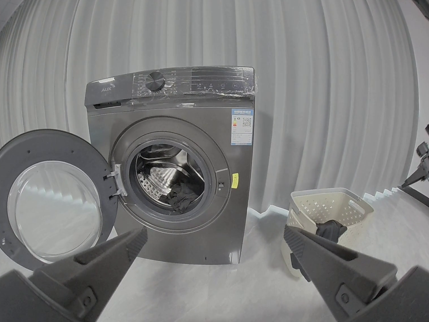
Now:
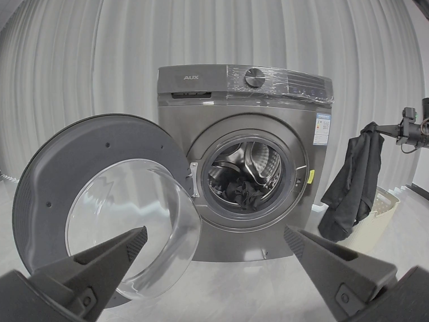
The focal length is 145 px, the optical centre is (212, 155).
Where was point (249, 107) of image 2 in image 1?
[154, 110]
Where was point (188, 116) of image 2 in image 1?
[106, 123]
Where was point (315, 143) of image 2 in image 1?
[233, 143]
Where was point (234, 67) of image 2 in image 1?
[139, 74]
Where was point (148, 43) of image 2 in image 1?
[106, 54]
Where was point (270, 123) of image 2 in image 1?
[178, 124]
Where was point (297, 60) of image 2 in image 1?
[254, 55]
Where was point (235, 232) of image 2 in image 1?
[166, 233]
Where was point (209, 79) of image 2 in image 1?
[119, 89]
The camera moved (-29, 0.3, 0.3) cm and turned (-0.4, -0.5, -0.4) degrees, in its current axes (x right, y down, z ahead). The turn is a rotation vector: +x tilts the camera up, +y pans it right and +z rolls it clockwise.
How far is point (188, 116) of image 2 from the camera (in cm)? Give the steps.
Same point in image 1: (106, 123)
Lens distortion: too large to triangulate
Depth ≈ 43.7 cm
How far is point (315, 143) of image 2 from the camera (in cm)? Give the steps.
Same point in image 1: (233, 143)
Lens distortion: too large to triangulate
Depth ≈ 44.7 cm
